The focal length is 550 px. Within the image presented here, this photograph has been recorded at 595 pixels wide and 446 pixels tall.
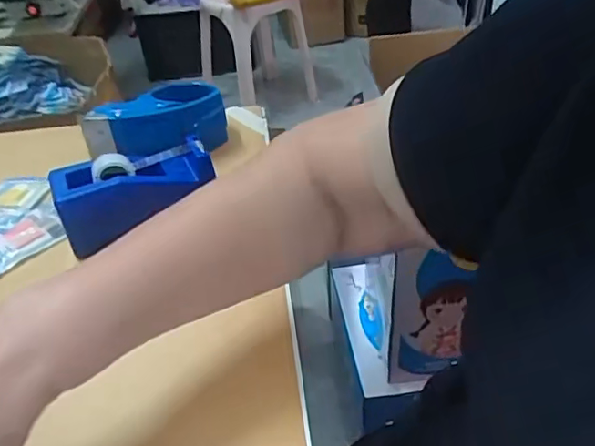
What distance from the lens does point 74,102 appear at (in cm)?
138.5

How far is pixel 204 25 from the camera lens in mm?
2143

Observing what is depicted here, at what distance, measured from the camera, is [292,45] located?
7.874ft

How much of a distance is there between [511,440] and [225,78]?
207.9 centimetres

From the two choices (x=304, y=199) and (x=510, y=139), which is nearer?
(x=510, y=139)

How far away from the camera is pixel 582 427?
221mm

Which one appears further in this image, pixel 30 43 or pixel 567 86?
pixel 30 43

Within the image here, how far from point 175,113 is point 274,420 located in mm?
357

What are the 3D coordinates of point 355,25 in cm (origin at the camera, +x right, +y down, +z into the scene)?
(26.2, -88.6, 245.9)

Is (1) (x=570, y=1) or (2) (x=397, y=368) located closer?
(1) (x=570, y=1)

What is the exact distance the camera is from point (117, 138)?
0.603 metres

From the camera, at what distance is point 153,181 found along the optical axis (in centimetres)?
50.9

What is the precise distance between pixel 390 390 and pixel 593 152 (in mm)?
707

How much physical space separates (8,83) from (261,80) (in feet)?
3.324

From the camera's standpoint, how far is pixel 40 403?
0.970 feet

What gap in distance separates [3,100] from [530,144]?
4.244ft

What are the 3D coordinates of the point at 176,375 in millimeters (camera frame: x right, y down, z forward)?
(-88, 111, 399)

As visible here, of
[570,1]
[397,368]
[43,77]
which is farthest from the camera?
[43,77]

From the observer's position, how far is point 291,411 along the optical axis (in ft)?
1.302

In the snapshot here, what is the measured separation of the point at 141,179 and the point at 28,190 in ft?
0.573

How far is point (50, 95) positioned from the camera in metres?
1.355

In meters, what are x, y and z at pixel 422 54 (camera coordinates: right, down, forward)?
(0.175, -0.236, 0.765)

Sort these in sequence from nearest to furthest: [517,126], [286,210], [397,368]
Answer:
1. [517,126]
2. [286,210]
3. [397,368]
